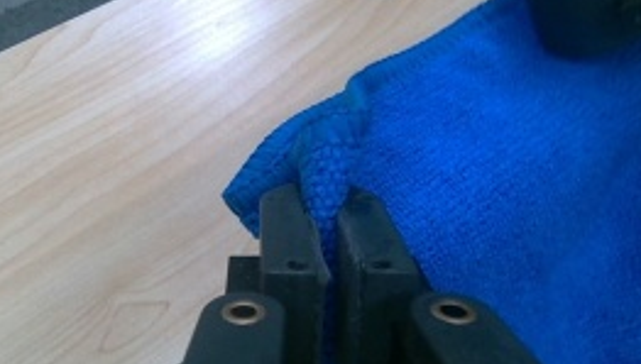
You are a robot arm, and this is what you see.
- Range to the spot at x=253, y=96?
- roughly 28 centimetres
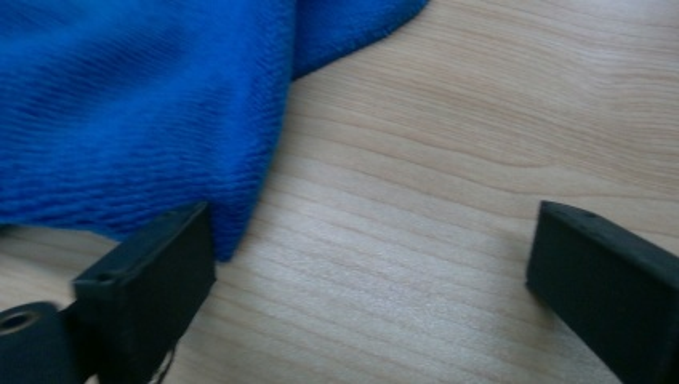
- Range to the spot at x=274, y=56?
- roughly 10 centimetres
